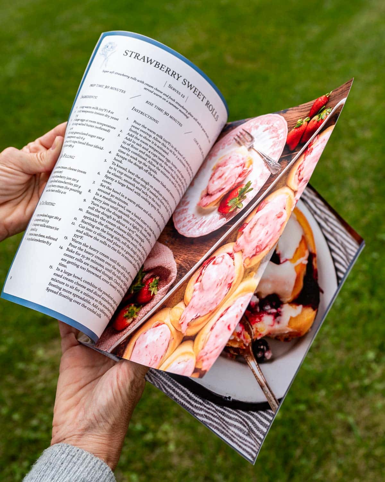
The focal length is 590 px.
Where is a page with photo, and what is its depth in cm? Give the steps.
Position in the image: (221, 243)
Edge pixels: (144, 364), (349, 82)
Span in the image = sqrt((349 - 144)^2 + (364 - 82)^2) = 349 px
Actual span ≈ 27.5 cm
Distance = focal length * actual span / span in the image = 590 * 27.5 / 349 = 46.5 cm
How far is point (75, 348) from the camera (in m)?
0.547
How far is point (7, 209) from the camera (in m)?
0.566
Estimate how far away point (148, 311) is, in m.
0.478
